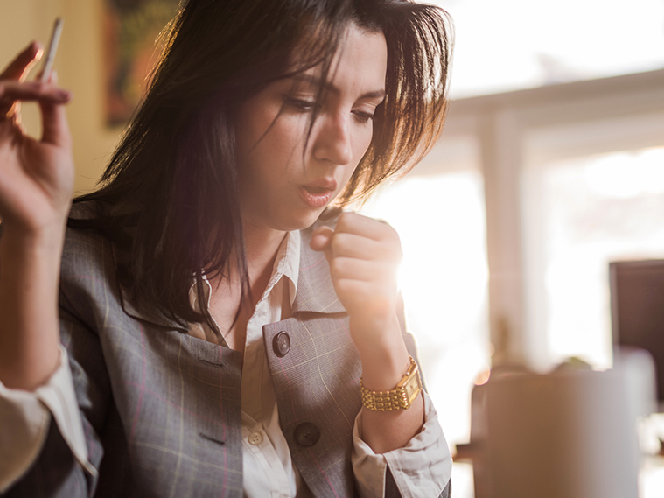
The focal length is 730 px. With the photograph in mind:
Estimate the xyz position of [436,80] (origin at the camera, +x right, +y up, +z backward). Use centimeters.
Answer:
(15, 24, -101)

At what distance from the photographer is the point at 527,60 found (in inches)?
106

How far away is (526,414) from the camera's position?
1.57 feet

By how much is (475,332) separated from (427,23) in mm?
1692

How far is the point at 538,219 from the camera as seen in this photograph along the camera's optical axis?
265cm

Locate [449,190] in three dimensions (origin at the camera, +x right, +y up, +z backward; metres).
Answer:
(0.44, 0.22, -2.69)

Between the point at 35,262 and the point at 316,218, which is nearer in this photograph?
the point at 35,262

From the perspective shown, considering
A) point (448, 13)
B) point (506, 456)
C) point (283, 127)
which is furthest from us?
point (448, 13)

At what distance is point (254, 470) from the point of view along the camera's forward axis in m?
0.76

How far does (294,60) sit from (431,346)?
1.79 meters

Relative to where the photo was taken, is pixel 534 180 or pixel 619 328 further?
pixel 534 180

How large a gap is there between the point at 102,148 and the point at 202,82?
2.11 m

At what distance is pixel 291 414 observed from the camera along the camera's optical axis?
795 mm

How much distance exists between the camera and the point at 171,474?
70 centimetres

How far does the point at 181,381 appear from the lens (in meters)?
0.75

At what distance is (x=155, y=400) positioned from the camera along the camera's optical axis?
0.72 metres

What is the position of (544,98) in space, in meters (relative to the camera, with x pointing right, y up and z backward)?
(0.78, 0.55, -2.62)

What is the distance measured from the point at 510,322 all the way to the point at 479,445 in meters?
0.84

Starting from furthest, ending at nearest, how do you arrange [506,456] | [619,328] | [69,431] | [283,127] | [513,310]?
[513,310], [619,328], [283,127], [69,431], [506,456]

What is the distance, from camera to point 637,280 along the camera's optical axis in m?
1.45

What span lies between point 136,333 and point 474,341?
6.21ft

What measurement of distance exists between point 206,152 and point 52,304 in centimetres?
30

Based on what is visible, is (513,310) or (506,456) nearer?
(506,456)
